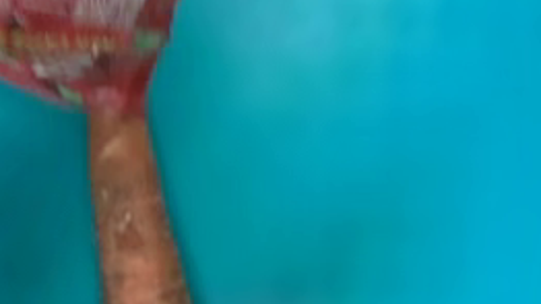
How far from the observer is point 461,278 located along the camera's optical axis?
0.23 metres

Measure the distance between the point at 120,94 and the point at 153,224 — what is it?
0.04 meters

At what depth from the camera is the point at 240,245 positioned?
0.22m

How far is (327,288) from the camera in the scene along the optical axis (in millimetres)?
225

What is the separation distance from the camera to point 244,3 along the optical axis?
21.0cm

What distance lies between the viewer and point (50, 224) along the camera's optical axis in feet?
0.69

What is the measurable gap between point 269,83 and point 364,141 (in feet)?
0.12

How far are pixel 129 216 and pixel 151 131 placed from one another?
0.097ft

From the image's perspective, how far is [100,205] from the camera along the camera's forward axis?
194 mm

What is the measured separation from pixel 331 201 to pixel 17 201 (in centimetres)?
9.5

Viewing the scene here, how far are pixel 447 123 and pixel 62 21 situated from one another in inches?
4.83

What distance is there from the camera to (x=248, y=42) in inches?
8.32

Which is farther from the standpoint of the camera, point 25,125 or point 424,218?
point 424,218

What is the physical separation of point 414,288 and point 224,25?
10.9 centimetres

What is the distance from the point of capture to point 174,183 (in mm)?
214

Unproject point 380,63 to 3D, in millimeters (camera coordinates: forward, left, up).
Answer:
(217, -36, 29)

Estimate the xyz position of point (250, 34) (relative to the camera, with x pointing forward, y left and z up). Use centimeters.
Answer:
(21.1, 0.5, 3.6)

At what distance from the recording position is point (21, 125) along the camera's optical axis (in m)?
0.21

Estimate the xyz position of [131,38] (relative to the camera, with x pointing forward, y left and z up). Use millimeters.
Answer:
(182, 36, 30)
